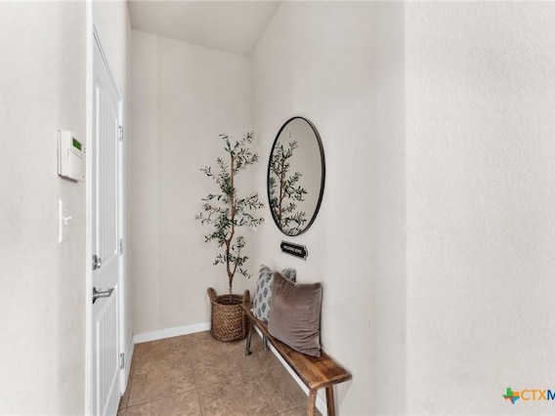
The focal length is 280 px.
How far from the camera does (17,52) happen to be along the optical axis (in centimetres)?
58

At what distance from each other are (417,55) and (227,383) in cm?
237

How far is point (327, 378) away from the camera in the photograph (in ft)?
5.02

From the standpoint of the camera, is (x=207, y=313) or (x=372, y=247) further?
(x=207, y=313)

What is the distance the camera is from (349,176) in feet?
5.32

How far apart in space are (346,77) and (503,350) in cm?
148

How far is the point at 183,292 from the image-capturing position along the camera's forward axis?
9.69 ft

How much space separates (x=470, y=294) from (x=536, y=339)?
0.26 m

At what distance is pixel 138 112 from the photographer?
9.07 feet

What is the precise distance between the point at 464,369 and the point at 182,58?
3.36m

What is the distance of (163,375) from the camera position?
7.24 feet

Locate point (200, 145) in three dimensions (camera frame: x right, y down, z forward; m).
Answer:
(-0.82, -0.66, 3.02)

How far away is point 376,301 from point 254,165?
210 cm

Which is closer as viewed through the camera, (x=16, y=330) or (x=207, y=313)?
(x=16, y=330)

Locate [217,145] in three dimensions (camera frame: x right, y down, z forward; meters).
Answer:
(-0.66, -0.69, 3.09)

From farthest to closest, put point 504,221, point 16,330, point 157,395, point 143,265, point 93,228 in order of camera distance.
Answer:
point 143,265 → point 157,395 → point 93,228 → point 504,221 → point 16,330

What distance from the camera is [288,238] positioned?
236cm

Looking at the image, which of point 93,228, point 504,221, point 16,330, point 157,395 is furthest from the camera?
point 157,395

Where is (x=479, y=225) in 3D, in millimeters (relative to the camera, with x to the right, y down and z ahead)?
(794, 67, 1130)

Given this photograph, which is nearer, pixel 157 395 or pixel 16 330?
pixel 16 330

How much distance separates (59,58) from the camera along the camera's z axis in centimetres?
81

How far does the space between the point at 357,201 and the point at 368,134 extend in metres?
0.36

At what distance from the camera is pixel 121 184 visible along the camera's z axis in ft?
6.74
